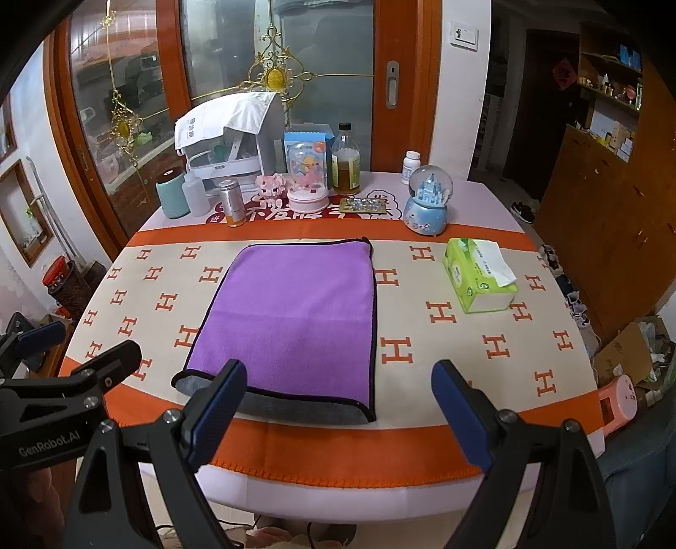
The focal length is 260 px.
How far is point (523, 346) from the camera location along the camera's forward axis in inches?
14.19

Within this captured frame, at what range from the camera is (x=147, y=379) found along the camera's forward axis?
329 millimetres

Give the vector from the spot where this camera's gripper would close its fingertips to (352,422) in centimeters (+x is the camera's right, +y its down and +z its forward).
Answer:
(1.5, 12.7, 16.2)

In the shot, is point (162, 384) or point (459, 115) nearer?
point (162, 384)

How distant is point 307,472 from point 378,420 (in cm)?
11.4

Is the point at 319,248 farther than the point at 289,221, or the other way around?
the point at 289,221

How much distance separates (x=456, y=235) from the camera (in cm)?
55.6

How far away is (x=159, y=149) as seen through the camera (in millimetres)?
758

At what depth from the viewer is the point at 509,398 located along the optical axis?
1.001 ft

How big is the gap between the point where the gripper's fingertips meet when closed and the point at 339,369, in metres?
0.236

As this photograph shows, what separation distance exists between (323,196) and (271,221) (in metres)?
0.142

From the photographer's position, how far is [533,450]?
0.058 m

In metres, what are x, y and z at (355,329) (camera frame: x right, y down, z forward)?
(0.025, 0.060, 0.395)

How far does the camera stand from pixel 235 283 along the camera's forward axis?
46.0cm

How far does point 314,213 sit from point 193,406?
0.586m

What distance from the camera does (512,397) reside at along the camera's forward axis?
1.003 ft

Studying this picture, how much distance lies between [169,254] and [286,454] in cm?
52.9

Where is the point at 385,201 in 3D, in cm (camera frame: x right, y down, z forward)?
(12.0, -23.2, 64.3)

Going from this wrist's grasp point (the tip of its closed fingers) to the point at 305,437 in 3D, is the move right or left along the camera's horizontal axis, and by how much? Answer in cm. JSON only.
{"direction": "left", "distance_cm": 4.4}

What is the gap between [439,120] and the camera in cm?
63.8

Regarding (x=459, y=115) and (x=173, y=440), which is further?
(x=459, y=115)

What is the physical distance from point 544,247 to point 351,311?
205.1 cm

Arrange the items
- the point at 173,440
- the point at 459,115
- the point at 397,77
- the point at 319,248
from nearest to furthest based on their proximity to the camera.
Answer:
the point at 173,440 < the point at 319,248 < the point at 397,77 < the point at 459,115

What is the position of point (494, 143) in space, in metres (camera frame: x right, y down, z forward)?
(1.985, -1.874, 2.476)

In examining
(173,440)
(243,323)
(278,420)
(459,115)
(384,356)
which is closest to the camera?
(173,440)

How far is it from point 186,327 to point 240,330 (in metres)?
0.114

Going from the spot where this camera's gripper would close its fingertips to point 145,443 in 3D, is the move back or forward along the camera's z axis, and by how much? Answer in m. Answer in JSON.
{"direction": "back", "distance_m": 0.070}
